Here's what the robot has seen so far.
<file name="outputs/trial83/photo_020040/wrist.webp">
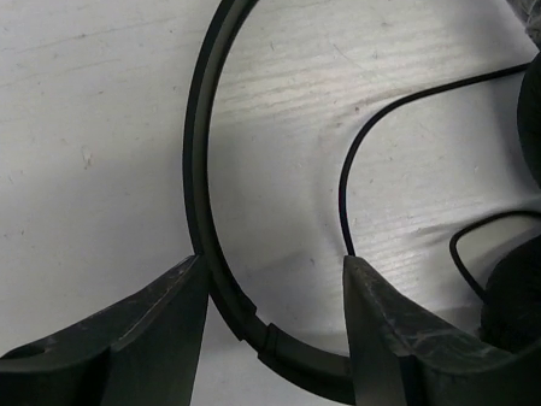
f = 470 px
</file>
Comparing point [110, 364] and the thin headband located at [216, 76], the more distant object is the thin headband located at [216, 76].
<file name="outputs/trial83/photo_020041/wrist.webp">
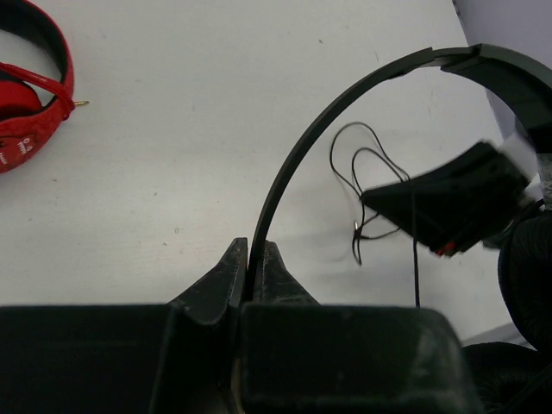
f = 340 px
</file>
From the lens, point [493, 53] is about 10.9 cm away.
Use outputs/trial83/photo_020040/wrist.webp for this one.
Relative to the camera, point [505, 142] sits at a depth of 17.5 cm.
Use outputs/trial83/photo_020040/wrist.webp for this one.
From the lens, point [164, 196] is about 17.5 cm away.
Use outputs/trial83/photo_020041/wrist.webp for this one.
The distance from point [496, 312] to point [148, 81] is 59.9 cm.
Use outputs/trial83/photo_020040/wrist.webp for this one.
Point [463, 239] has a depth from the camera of 18.0 cm.
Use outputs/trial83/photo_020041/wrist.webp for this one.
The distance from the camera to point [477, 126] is 63.8 cm.
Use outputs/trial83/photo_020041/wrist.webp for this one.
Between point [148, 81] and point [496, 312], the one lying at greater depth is point [496, 312].
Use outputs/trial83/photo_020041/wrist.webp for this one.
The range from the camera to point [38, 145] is 30.0 cm.
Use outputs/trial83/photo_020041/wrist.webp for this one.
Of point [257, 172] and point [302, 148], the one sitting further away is point [257, 172].
